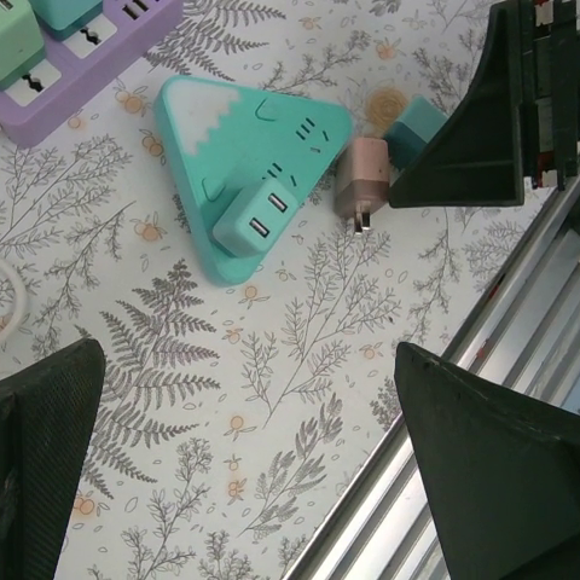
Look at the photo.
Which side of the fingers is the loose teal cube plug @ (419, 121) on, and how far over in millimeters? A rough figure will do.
right by 126 millimetres

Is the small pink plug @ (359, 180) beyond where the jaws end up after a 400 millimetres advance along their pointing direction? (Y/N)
N

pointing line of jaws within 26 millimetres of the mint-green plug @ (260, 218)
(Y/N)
N

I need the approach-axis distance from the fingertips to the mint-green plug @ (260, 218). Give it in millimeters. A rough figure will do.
115 millimetres

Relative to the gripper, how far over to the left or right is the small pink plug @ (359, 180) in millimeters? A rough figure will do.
right by 74 millimetres

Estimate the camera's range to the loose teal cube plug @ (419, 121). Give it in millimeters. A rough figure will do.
348 millimetres

